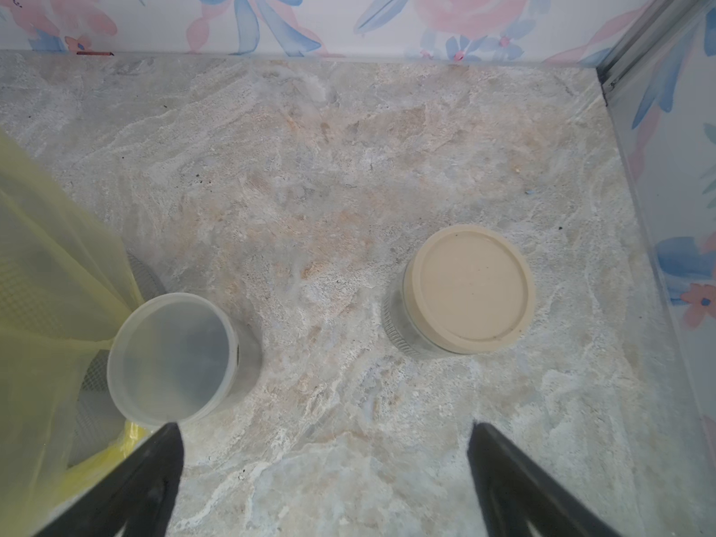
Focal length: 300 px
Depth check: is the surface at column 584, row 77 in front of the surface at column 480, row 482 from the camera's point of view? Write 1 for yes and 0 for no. 0
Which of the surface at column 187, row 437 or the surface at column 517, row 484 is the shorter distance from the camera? The surface at column 517, row 484 sits closer.
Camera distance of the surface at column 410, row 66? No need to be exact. Around 43cm.
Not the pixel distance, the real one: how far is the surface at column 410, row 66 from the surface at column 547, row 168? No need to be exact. 22cm
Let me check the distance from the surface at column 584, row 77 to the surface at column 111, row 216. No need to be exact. Just about 64cm.
